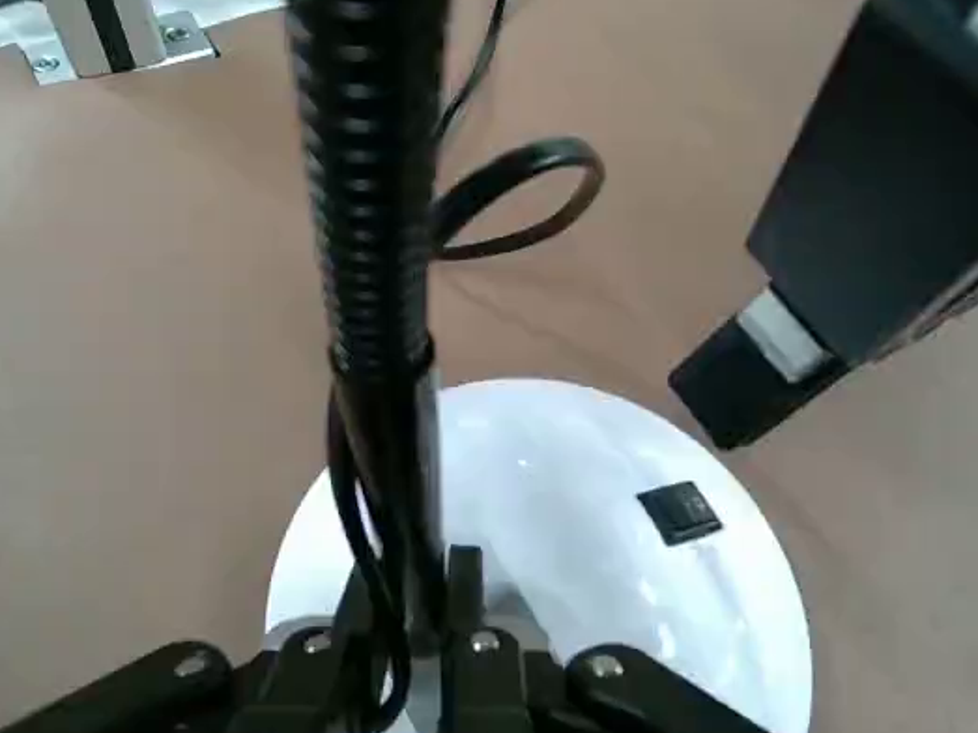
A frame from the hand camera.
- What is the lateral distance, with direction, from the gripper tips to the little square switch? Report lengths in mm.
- 66 millimeters to the right
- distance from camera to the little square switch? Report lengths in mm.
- 200 millimeters
